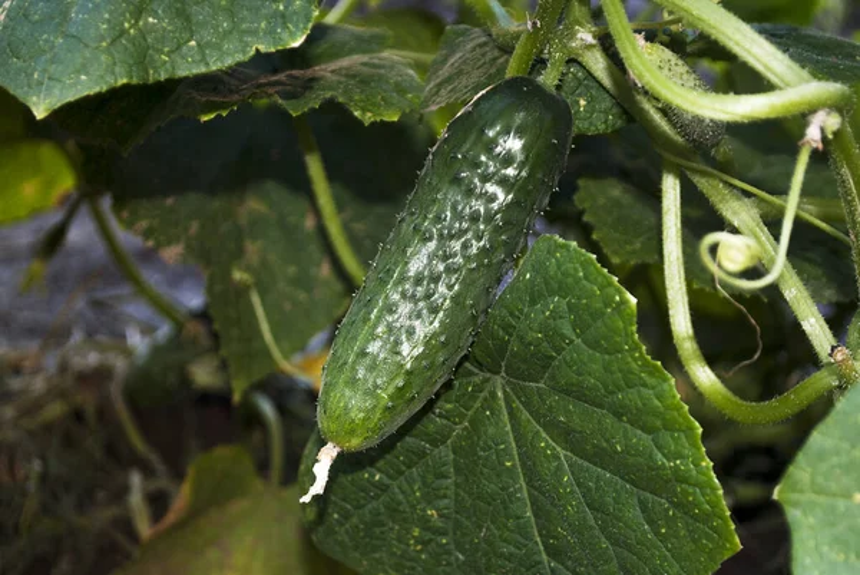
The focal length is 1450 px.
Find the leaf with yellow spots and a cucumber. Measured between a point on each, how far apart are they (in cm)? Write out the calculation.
Leaf with yellow spots: pixel (265, 215), depth ≈ 56.8 cm
Cucumber: pixel (443, 261), depth ≈ 39.5 cm
Difference across the image ≈ 7.1 cm
Depth difference = 56.8 - 39.5 = 17.3 cm
Distance = √(difference across the image² + depth difference²) = √(7.1² + 17.3²) = 18.7 cm
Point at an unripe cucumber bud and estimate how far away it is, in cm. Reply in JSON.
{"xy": [675, 115], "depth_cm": 41.3}
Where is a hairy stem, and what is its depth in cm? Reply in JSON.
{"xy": [715, 197], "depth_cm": 43.0}
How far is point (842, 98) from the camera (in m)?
0.37
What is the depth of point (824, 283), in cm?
47.3
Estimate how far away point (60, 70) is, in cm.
37.3
